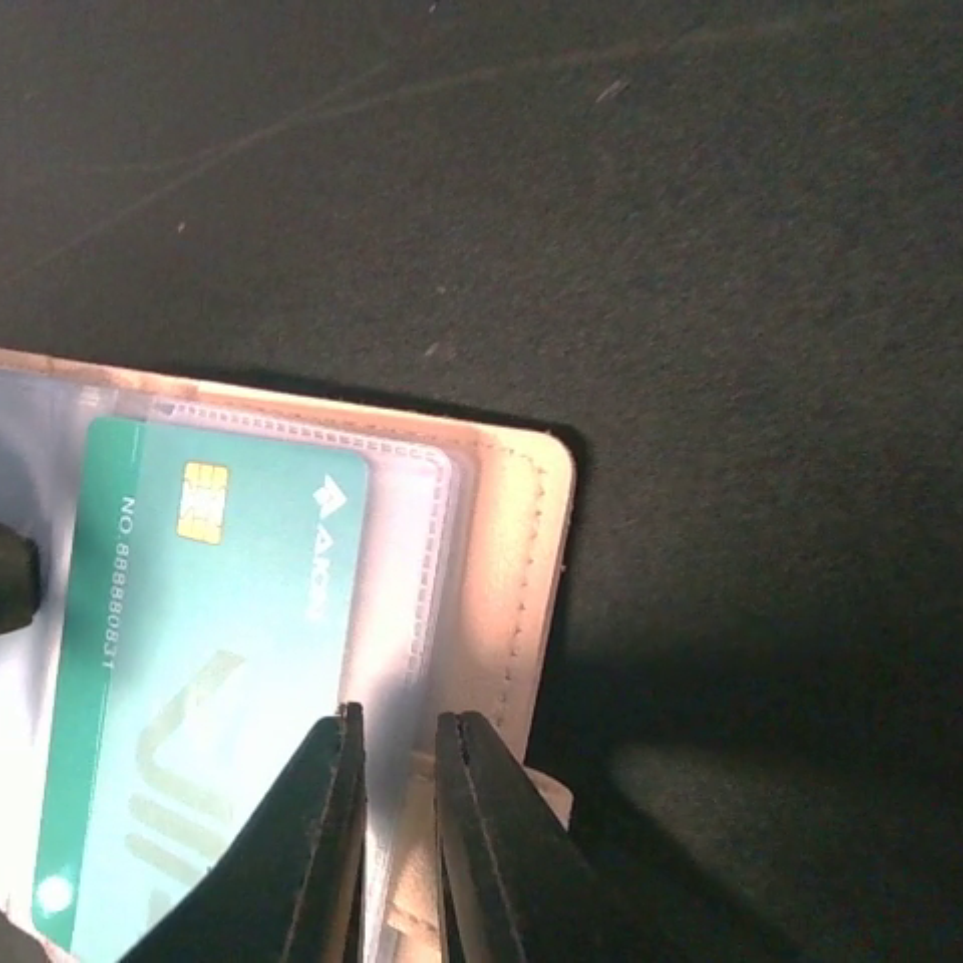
Moving sideways at a steady speed, the teal card seen at (x=213, y=572) would exit the picture slowest by heading which way, left or right?

right

To tow the teal card seen at (x=213, y=572) toward the nearer side edge of the picture, do you pull it left?

yes

